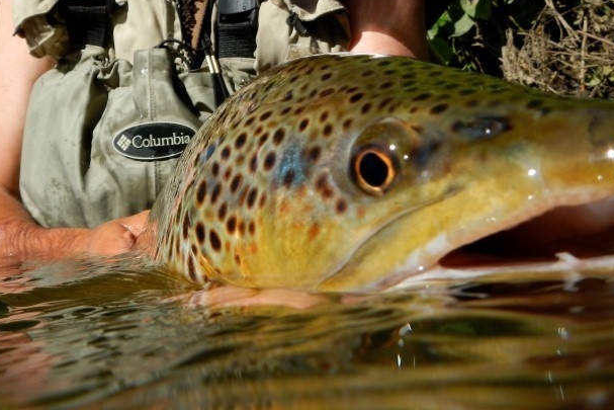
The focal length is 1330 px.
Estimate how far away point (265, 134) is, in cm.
97.3
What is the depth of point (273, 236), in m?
0.930
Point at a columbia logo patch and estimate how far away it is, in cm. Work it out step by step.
Pixel: (153, 141)
Edges: (112, 145), (194, 135)
Size in pixels = √((194 − 112)² + (145 − 135)²) = 83 px
Physical size ≈ 8.6 cm
Depth = focal length × physical size / size in pixels = 1330 × 8.6 / 83 = 137.8 cm
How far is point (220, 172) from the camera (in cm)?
99.4
